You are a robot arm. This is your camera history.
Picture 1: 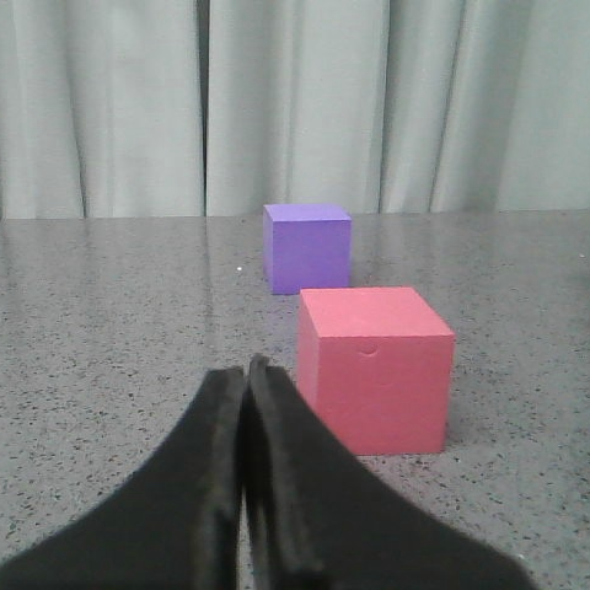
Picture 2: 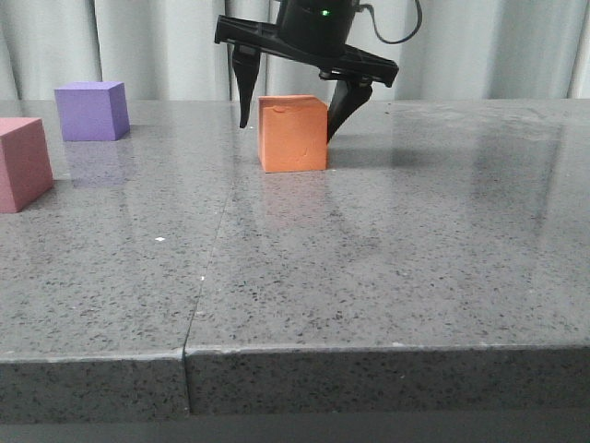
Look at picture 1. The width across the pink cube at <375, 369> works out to 77 mm.
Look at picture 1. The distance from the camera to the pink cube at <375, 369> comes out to 263 mm.
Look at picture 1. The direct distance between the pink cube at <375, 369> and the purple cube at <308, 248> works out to 211 mm.
